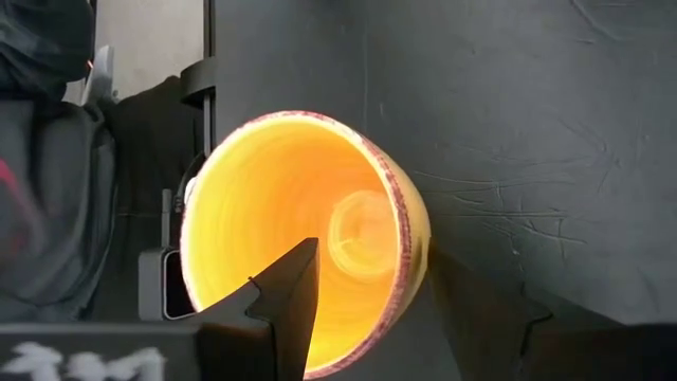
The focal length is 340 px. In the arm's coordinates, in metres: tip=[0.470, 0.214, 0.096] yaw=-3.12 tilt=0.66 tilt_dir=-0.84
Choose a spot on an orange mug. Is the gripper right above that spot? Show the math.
Orange mug: at (297, 180)
Going straight down, the gripper lands at: (433, 243)
Error right in the image ≈ -0.046 m
Error up in the image ≈ 0.029 m
Image right, in the arm's axes = (cos(yaw), sin(yaw)) = (cos(-3.12), sin(-3.12)) = (-1.000, -0.022)
Image up, in the arm's axes = (-sin(yaw), cos(yaw)) = (0.022, -1.000)
Move = error right · image right + error up · image up = -0.046 · (-1.000, -0.022) + 0.029 · (0.022, -1.000) = (0.047, -0.028) m
Target = tip + move = (0.470, 0.214) + (0.047, -0.028) = (0.517, 0.186) m
Length of the move = √(0.047² + (-0.028)²) = 0.055 m
Lined up (within 0.02 m)? 0.055 ≥ 0.02, so no
